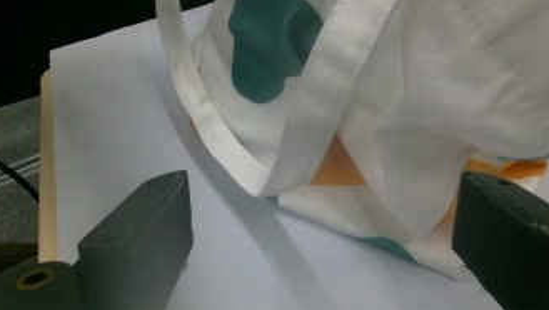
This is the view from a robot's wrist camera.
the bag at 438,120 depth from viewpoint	166mm
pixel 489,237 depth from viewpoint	80mm
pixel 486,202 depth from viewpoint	81mm
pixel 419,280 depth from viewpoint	223mm
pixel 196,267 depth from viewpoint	250mm
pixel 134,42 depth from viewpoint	450mm
